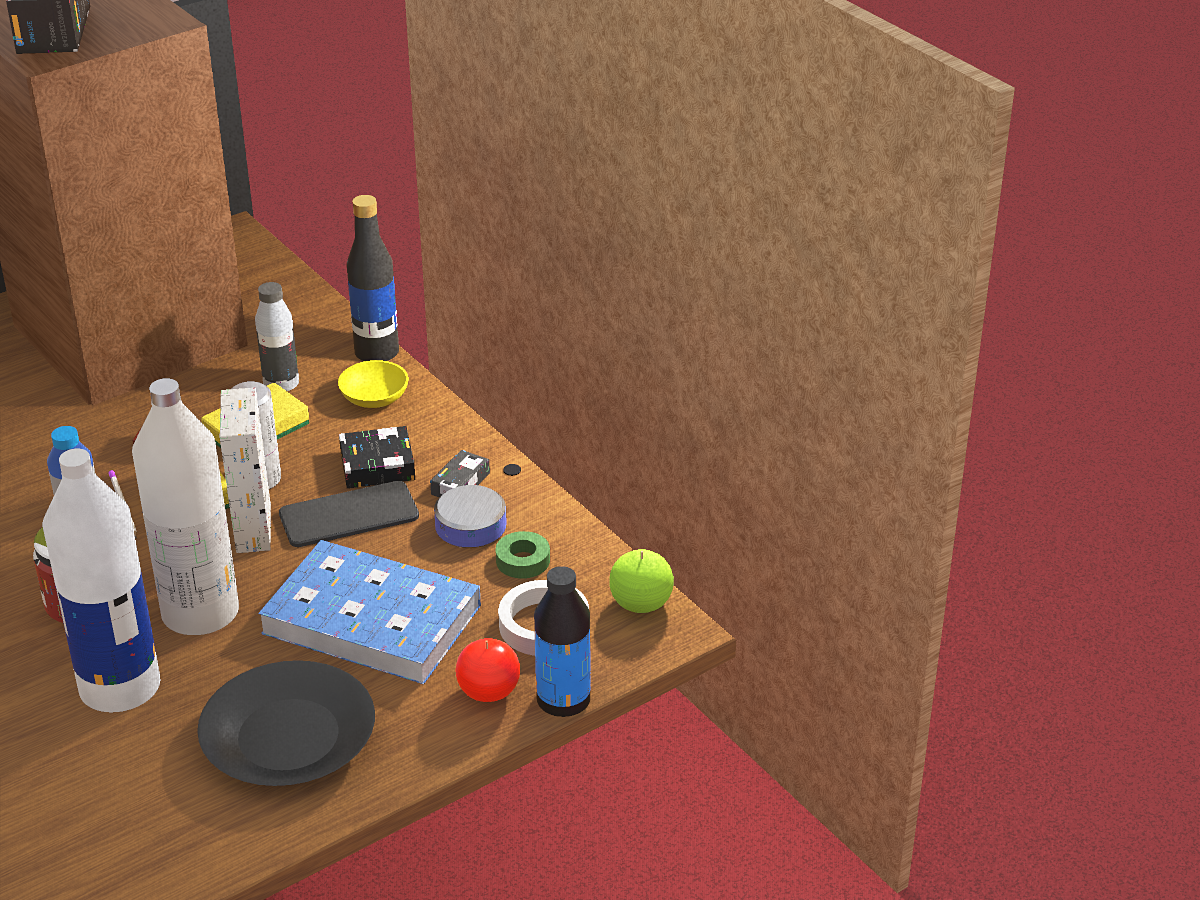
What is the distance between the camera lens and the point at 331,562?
233.0cm

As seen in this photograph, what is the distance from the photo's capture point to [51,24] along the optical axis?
2378mm

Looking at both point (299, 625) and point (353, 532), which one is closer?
point (299, 625)

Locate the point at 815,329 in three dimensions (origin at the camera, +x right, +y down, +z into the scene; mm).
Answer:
(262, -147, 2466)

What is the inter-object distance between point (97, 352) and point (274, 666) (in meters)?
0.604

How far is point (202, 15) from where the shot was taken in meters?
2.817

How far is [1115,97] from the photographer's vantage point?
466.1 cm

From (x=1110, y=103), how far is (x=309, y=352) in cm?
255.4

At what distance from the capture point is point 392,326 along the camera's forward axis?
2.688 metres

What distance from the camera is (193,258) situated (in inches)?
102.91

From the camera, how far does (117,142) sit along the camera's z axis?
2.461 meters

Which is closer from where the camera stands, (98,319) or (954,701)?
(98,319)

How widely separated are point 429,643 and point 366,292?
603 millimetres

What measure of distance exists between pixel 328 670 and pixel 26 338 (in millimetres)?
831

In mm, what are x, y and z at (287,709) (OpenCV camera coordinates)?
(-336, 279, 2177)

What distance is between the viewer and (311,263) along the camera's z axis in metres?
4.094

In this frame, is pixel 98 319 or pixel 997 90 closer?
pixel 997 90

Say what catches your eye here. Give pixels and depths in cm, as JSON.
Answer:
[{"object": "can", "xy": [470, 516], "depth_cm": 239.0}, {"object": "box", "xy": [376, 457], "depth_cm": 249.3}]
